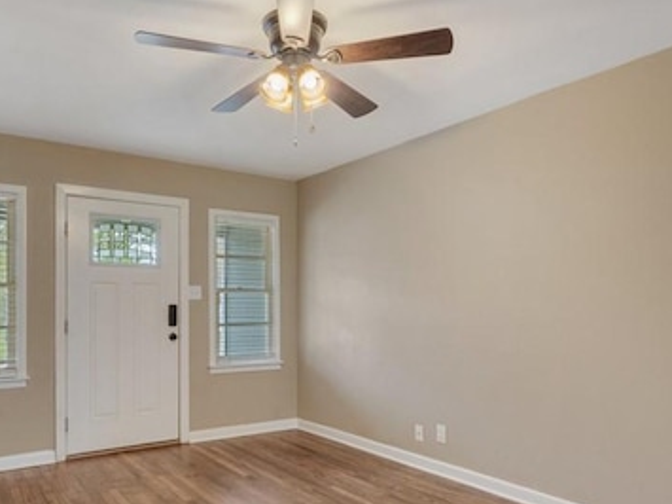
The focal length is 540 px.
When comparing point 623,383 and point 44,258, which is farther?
point 44,258

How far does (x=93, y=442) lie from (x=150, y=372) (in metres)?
0.71

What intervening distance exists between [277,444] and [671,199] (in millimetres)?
3382

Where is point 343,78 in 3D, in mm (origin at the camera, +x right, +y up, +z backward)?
(30, 940, -3107)

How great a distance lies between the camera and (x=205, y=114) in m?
3.63

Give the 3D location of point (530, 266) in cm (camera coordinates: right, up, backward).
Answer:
(118, -10, -340)

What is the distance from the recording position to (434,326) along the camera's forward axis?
13.0 feet

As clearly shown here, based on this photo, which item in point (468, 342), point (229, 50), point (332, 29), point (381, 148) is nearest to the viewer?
point (229, 50)

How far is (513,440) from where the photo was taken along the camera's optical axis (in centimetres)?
338

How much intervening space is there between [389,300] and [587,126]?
1848mm

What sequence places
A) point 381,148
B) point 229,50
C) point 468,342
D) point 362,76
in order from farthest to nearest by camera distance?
1. point 381,148
2. point 468,342
3. point 362,76
4. point 229,50

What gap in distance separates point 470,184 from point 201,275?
7.99ft

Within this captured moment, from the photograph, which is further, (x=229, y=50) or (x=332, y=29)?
(x=332, y=29)

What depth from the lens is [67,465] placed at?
12.6ft

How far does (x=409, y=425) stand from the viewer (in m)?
4.08

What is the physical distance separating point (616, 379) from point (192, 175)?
11.9ft

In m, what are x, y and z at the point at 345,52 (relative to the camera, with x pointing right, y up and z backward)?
(0.03, 0.77, -2.23)

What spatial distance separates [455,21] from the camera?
259cm

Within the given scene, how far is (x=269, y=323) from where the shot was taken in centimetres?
525

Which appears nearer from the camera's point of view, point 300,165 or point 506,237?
point 506,237

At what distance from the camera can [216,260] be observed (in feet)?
16.2

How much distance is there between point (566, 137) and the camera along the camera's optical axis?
3.28 metres

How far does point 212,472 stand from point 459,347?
198 centimetres
